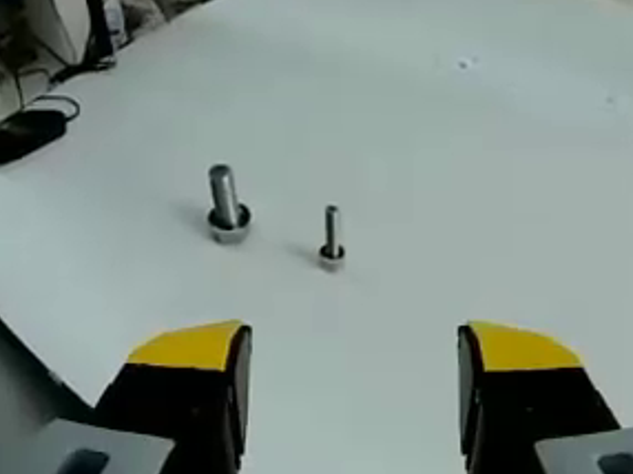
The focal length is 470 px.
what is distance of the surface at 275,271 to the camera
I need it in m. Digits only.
0.362
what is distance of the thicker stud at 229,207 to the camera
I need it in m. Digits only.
0.361
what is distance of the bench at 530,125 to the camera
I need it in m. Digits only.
0.492
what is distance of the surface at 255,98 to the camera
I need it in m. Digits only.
0.534
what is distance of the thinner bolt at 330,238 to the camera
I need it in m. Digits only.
0.344
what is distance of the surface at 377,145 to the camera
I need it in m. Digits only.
0.469
